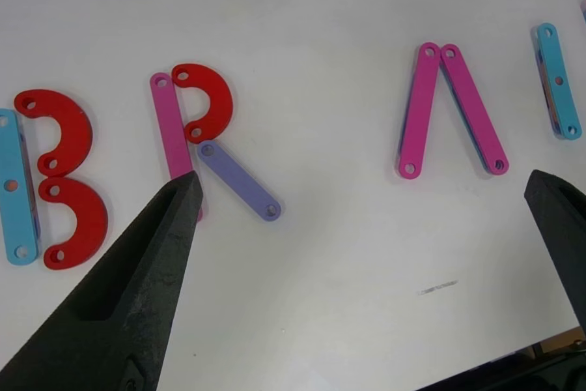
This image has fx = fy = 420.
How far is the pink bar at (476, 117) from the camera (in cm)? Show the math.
Real size ~ 13.2 cm
Edges: (445, 45), (501, 174)
Size in pixels = sqrt((501 - 445)**2 + (174 - 45)**2) = 141 px
Distance from the camera = focal length * real size / size in pixels = 420 * 13.2 / 141 = 39.3 cm
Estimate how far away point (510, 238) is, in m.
0.383
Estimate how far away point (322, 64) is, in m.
0.381
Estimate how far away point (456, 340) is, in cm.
36.0
